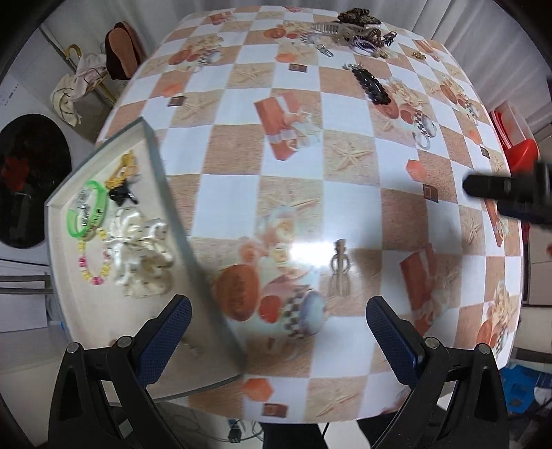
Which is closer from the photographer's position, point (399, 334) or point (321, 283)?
point (399, 334)

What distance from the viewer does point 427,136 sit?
0.219 m

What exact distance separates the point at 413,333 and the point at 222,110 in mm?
278

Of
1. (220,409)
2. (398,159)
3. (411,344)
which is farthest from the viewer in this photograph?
(398,159)

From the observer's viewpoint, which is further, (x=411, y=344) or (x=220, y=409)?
(x=220, y=409)

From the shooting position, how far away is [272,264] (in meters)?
0.194

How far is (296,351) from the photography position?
0.593ft

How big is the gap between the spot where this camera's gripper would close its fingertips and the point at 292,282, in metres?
0.063

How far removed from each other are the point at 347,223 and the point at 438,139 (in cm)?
20.9

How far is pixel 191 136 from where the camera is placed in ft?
0.709

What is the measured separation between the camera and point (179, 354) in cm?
17.5

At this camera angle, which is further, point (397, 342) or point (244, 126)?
point (244, 126)

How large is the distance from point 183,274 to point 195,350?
7.8 cm

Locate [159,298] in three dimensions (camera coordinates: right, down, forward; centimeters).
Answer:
(-11.9, 6.2, 18.2)

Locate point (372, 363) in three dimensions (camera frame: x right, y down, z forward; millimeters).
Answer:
(98, 132, 176)

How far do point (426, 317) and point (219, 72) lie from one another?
1.375 ft

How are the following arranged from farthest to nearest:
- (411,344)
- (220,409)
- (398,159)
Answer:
(398,159), (220,409), (411,344)

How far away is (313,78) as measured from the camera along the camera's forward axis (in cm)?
23.3

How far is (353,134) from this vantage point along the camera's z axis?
21.7 centimetres

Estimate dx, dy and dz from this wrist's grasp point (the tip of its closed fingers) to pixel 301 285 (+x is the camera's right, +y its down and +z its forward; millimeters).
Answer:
(21, 10, 61)

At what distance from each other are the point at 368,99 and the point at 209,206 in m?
0.248

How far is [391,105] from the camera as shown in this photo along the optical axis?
227 mm

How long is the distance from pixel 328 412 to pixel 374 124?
339mm

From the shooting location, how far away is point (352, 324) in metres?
0.184

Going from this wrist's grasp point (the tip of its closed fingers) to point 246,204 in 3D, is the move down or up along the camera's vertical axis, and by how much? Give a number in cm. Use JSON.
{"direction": "up", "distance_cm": 6.5}

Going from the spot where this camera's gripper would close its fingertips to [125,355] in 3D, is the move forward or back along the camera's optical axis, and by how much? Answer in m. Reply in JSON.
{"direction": "back", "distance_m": 0.078}

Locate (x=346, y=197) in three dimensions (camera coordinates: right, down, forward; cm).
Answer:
(6.9, -3.9, 20.4)
